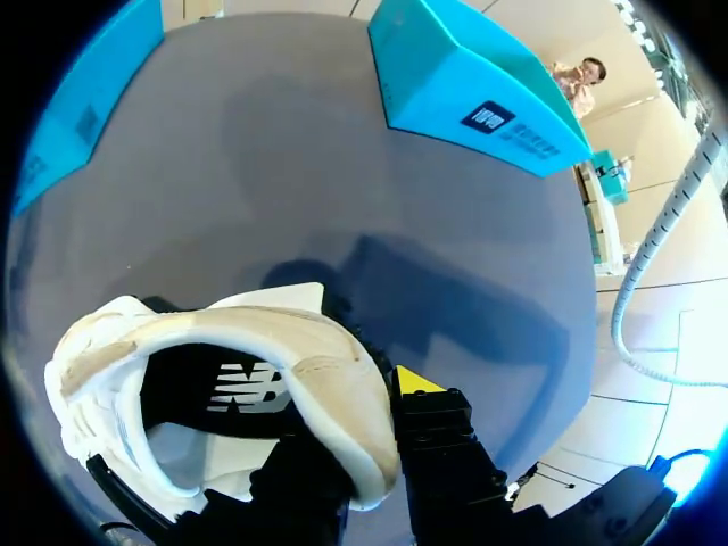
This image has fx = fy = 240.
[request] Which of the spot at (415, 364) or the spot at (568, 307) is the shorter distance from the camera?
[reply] the spot at (415, 364)
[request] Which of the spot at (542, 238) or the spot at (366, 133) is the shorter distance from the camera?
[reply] the spot at (366, 133)
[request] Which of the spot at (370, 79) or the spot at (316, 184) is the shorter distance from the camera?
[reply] the spot at (316, 184)
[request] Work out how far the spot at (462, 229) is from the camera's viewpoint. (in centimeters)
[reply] about 27.5 centimetres
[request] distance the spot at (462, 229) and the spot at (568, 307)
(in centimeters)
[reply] about 34.6 centimetres
